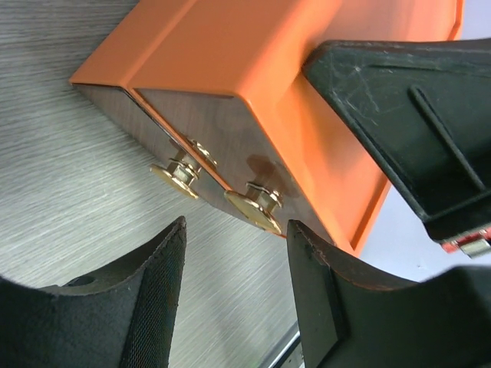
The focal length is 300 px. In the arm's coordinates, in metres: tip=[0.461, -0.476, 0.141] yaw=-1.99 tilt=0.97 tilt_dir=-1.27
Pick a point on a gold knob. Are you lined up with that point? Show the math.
Gold knob: at (257, 208)
Going straight down, the gripper lands at: (123, 178)
Offset right in the image ~ 0.010 m
Offset up in the image ~ 0.004 m
Image right, in the arm's axes = (cos(yaw), sin(yaw)) = (cos(-1.99), sin(-1.99)) = (-0.407, -0.913)
Image up, in the arm's axes = (-sin(yaw), cos(yaw)) = (0.913, -0.407)
Move = offset right * image right + offset up * image up = 0.010 * (-0.407, -0.913) + 0.004 * (0.913, -0.407) = (0.000, -0.011) m
New position = tip + move = (0.461, -0.476) + (0.000, -0.011) = (0.461, -0.487) m
Length of the move = sqrt(0.000**2 + (-0.011)**2) = 0.011 m
Lined up (within 0.02 m)? 0.011 < 0.02, so yes
